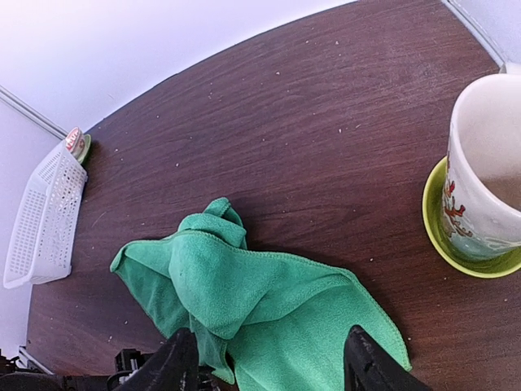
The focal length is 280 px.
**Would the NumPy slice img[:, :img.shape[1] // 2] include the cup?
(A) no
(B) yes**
(A) no

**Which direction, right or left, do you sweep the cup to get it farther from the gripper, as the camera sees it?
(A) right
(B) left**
(A) right

